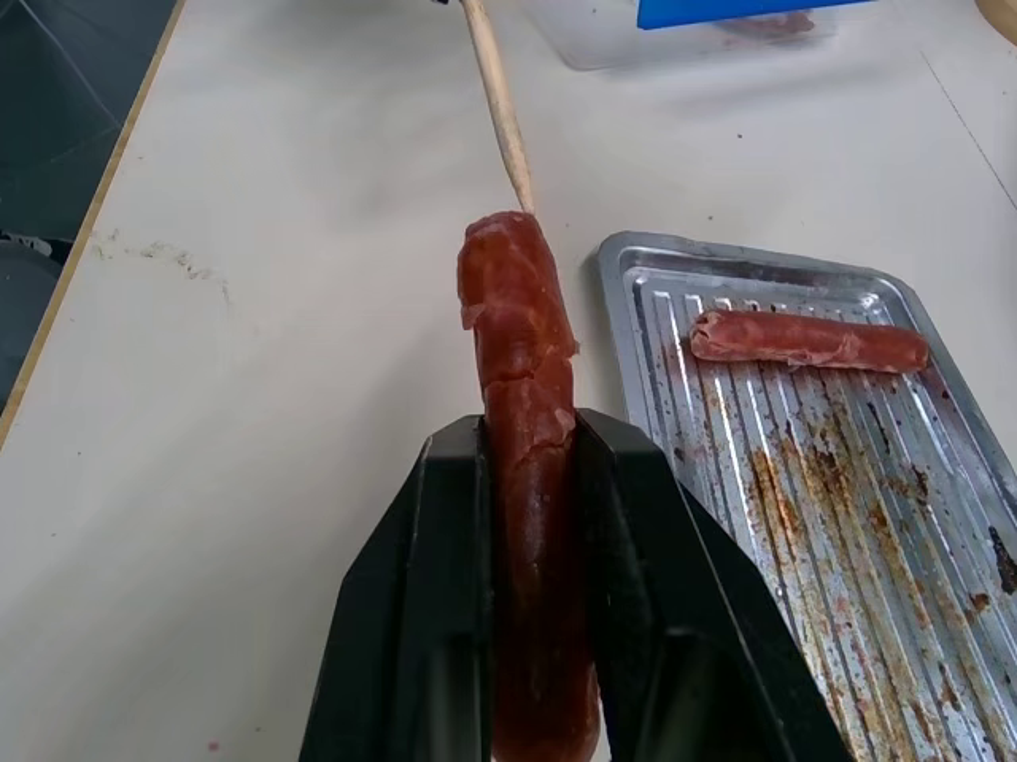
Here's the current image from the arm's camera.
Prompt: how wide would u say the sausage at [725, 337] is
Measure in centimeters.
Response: roughly 1.7 cm

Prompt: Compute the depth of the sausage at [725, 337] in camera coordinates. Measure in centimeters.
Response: roughly 22.1 cm

